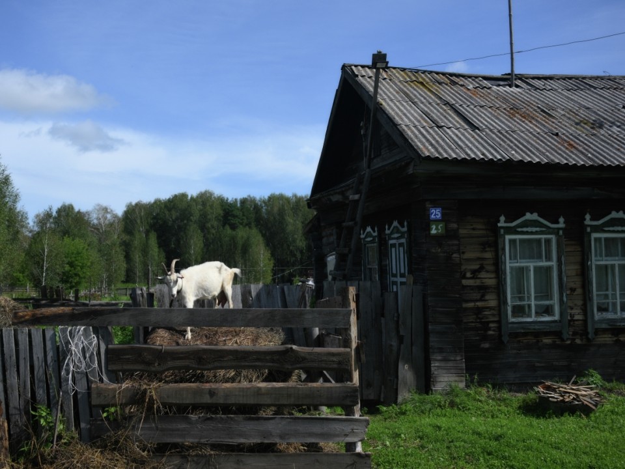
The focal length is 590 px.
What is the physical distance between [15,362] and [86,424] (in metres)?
0.81

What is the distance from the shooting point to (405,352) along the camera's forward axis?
8.37 m

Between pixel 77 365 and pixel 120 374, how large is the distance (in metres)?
0.36

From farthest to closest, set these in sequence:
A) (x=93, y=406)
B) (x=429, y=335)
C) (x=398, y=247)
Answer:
(x=398, y=247) > (x=429, y=335) > (x=93, y=406)

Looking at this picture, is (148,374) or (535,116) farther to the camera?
(535,116)

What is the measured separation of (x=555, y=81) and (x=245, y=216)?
6469 cm

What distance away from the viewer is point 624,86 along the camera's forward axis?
1316 cm

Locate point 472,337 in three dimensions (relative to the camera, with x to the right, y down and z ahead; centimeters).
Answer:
(239, 153, 880)

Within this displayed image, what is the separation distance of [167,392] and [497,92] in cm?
966

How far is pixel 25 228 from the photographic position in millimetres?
65188

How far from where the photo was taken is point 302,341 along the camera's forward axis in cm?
769

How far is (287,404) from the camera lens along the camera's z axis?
499 centimetres

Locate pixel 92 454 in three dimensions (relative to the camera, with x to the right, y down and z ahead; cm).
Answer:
(-179, 179, 478)

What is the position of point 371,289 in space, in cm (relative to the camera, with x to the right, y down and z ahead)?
(86, 80, 853)

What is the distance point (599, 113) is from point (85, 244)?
55.3 meters

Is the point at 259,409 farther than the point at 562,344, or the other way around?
the point at 562,344

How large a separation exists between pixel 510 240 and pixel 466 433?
350cm

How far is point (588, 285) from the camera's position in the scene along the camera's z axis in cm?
918

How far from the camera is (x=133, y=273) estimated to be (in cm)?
6900

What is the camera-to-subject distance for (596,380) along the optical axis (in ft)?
29.0

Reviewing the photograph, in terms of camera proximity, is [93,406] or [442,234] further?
[442,234]

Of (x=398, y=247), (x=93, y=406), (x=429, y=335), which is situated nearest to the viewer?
(x=93, y=406)

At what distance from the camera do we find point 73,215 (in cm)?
7025
